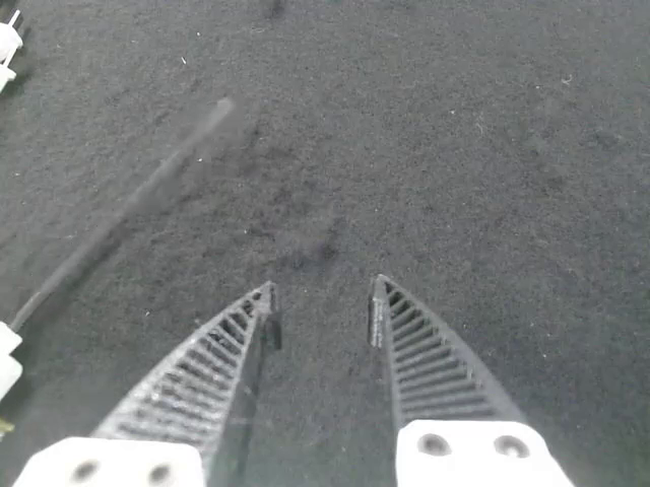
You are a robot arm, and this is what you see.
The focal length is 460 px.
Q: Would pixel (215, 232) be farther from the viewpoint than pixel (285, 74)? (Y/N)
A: N
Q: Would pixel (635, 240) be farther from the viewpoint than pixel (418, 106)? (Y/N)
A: N
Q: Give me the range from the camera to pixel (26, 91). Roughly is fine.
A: 24 cm.
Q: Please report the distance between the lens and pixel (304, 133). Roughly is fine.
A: Looks like 22 cm.
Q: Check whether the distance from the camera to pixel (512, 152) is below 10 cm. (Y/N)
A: N
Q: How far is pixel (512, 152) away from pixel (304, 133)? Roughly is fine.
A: Best guess: 10 cm.
